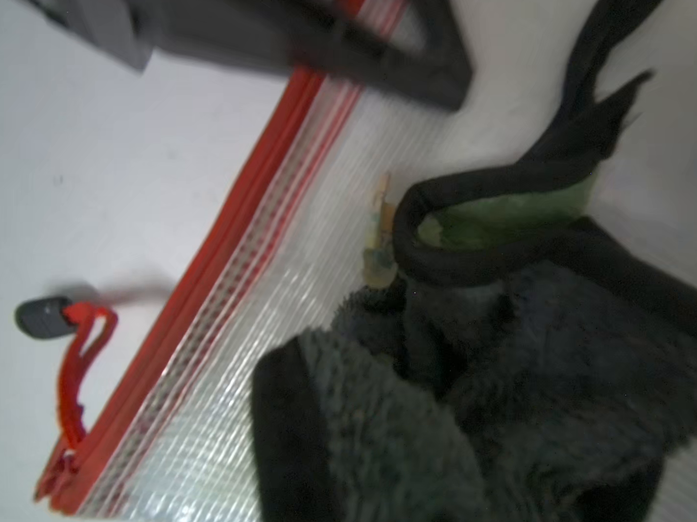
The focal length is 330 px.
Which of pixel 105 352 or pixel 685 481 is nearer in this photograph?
pixel 685 481

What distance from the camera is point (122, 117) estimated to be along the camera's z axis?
132mm

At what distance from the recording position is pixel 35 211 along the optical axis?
0.455ft

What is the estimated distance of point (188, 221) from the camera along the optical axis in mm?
126

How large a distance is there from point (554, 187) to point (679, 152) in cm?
4.5

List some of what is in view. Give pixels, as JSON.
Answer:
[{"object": "dark grey fleecy cloth", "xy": [484, 402]}]

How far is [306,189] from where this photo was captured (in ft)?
0.37

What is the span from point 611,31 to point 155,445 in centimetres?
19.1

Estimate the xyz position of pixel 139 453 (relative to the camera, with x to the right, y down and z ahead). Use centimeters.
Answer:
(-6.7, 5.9, 11.9)

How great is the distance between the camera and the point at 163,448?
120mm

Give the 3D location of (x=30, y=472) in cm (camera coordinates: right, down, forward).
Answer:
(-11.5, 7.3, 13.8)

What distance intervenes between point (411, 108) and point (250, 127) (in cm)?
5.6

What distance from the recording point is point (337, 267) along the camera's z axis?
11.1cm

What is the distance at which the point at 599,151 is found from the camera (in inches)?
3.47

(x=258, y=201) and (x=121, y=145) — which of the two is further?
(x=121, y=145)

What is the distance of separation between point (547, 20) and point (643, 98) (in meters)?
0.04

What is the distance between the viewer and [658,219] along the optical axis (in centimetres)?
8.9
